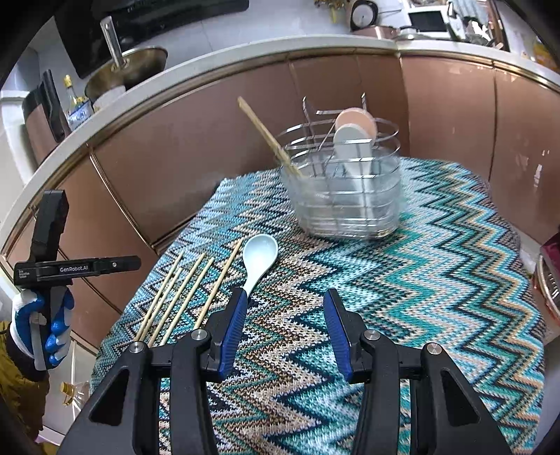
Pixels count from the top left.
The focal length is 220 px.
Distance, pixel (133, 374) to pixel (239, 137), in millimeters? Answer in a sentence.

The vector from pixel (133, 374) to pixel (239, 137) has a length of 561 mm.

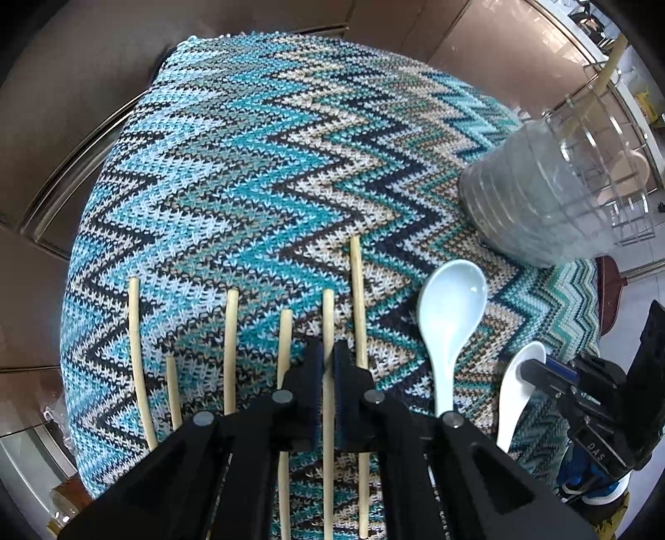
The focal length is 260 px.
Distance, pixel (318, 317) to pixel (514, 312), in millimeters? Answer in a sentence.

The vector from pixel (318, 317) to pixel (514, 312) has a length of 155 mm.

